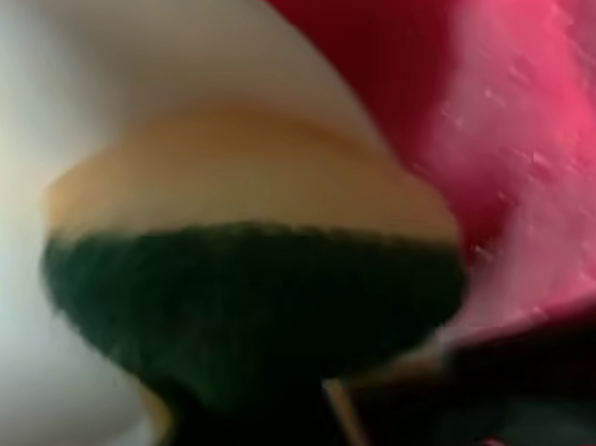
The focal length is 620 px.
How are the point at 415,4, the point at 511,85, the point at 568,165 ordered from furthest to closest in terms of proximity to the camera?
the point at 568,165 > the point at 511,85 > the point at 415,4

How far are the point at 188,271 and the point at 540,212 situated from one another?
10.1cm

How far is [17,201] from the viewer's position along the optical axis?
0.082 meters

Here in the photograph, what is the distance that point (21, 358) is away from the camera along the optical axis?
8.7 centimetres

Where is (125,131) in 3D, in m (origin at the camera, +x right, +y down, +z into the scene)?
(-0.025, -0.013, 0.088)

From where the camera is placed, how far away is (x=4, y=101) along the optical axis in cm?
7.8

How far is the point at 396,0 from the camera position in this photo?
10.8cm

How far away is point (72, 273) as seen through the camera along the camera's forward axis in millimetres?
86

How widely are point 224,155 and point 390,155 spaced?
0.128ft

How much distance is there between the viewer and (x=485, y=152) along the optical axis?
0.136 metres

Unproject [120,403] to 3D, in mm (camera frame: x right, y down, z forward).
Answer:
(-28, 28, 97)

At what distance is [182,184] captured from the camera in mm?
89

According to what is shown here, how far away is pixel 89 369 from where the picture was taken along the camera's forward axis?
0.093 m

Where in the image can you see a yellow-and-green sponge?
(250,288)

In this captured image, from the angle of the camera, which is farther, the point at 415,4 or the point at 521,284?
the point at 521,284

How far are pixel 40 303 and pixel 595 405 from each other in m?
0.079

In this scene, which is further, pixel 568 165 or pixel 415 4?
pixel 568 165
